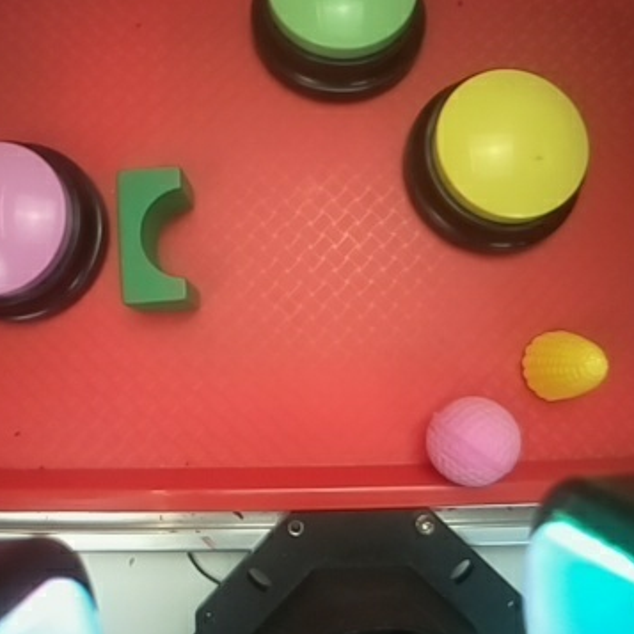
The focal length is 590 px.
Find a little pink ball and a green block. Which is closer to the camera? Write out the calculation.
Little pink ball: pixel (475, 443), depth ≈ 24.7 cm
Green block: pixel (153, 242), depth ≈ 27.3 cm
Compare the depths: 24.7 < 27.3
Closer to the camera: little pink ball
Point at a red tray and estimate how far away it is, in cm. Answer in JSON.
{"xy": [309, 446], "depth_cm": 28.3}
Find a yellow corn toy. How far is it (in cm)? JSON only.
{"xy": [563, 364], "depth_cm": 25.4}
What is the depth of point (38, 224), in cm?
25.5
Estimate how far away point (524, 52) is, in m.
0.30
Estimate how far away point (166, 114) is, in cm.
29.1
